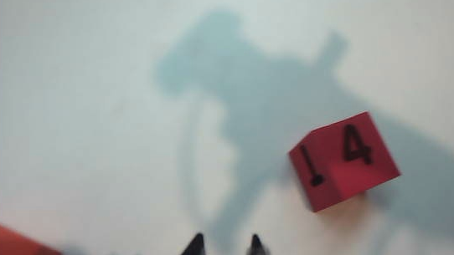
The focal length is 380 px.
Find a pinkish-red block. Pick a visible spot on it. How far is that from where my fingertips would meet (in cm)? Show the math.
Where the fingertips would meet: at (227, 249), depth ~ 9.5 cm
Pinkish-red block: at (342, 159), depth ~ 25.9 cm
Forward = object depth - fingertip depth = 25.9 - 9.5 = 16.4 cm
Right of the fingertips ~ 6.2 cm
Down from the fingertips ~ 0.5 cm
Total distance = sqrt(forward**2 + right**2 + down**2) = sqrt(16.4**2 + 6.2**2 + 0.5**2) = 17.5 cm
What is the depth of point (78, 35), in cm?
30.0
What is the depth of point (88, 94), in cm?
28.2
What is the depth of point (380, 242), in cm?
29.3
